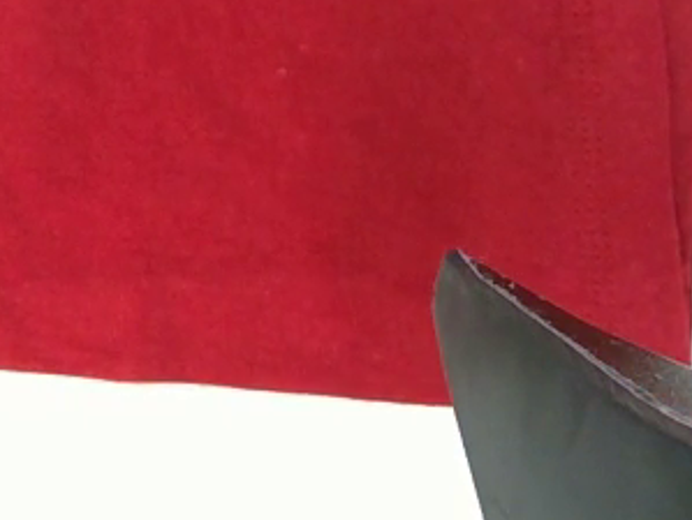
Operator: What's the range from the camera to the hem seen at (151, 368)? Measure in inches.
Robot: 10.8 in.
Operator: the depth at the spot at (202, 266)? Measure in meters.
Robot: 0.267 m.
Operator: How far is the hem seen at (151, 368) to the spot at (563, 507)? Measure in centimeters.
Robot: 18.6 cm.
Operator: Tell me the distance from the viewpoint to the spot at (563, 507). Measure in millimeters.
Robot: 109 mm.
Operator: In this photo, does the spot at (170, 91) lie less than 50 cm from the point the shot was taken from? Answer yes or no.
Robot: Yes.
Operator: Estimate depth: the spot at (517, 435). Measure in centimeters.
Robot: 12.2 cm.
